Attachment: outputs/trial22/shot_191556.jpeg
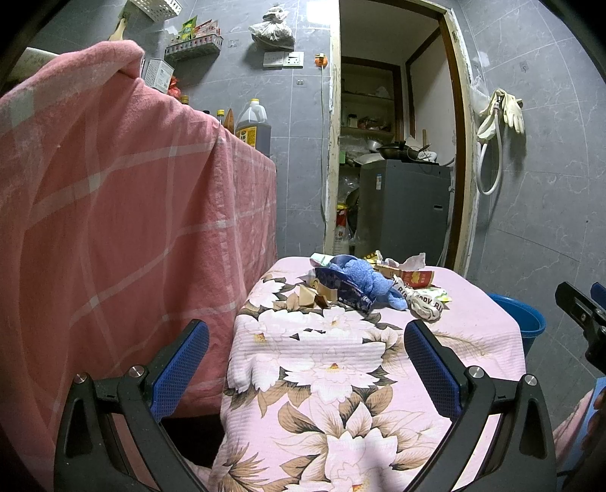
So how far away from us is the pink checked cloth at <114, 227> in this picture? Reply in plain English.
The z-distance from the camera to the pink checked cloth at <114, 227> is 13.1cm.
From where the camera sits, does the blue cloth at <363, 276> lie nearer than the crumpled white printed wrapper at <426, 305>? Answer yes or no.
No
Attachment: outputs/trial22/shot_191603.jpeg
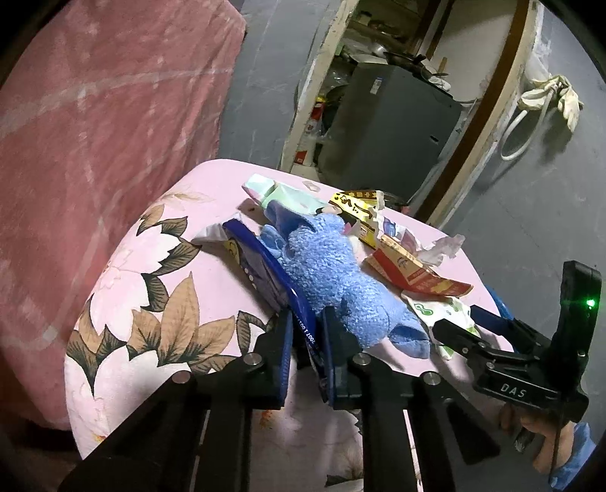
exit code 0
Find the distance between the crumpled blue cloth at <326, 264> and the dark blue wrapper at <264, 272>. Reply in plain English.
In the real scene, the crumpled blue cloth at <326, 264> and the dark blue wrapper at <264, 272> are separated by 3.8cm, point to point.
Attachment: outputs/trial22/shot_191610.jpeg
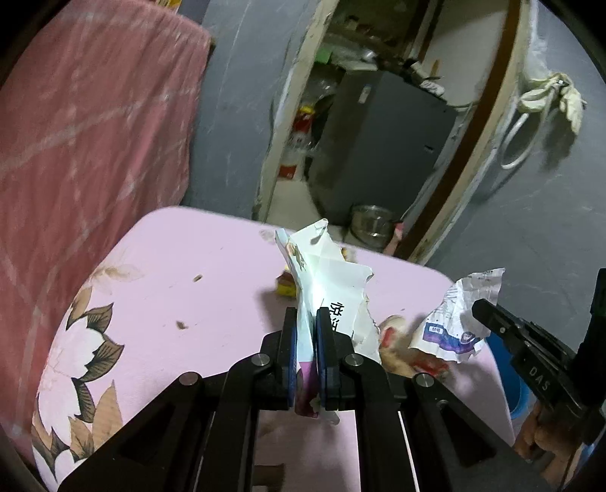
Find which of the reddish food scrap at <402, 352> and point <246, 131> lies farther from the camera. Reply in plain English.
Ranking the reddish food scrap at <402, 352> and point <246, 131> by depth, the farther comes out as point <246, 131>.
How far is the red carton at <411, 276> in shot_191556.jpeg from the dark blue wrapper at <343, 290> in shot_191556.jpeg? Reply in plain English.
The distance from the red carton at <411, 276> in shot_191556.jpeg to the dark blue wrapper at <343, 290> in shot_191556.jpeg is 12.7cm.
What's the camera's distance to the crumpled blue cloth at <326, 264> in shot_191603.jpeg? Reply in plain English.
The depth at the crumpled blue cloth at <326, 264> in shot_191603.jpeg is 13.6cm.
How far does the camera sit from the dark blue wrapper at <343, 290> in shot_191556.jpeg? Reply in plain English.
Judging by eye, the dark blue wrapper at <343, 290> in shot_191556.jpeg is 34.4cm from the camera.
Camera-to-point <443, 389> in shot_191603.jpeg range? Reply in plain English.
Judging by eye, point <443, 389> in shot_191603.jpeg is 5.7cm from the camera.
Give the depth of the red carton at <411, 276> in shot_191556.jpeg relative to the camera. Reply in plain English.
The red carton at <411, 276> in shot_191556.jpeg appears at a camera distance of 36.6cm.
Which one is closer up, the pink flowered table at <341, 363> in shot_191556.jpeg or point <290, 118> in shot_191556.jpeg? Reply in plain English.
Between the pink flowered table at <341, 363> in shot_191556.jpeg and point <290, 118> in shot_191556.jpeg, the one that comes first in depth is the pink flowered table at <341, 363> in shot_191556.jpeg.
